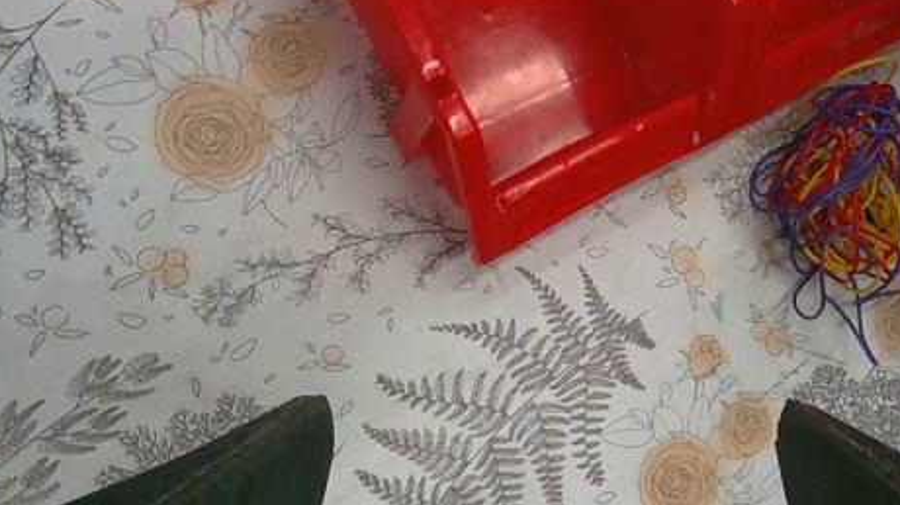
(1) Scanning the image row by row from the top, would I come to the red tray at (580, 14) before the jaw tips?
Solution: yes
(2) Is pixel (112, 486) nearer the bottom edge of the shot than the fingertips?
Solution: yes
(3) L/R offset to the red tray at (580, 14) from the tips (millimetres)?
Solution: 8 millimetres right
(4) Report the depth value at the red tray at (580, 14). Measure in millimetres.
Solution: 325 millimetres
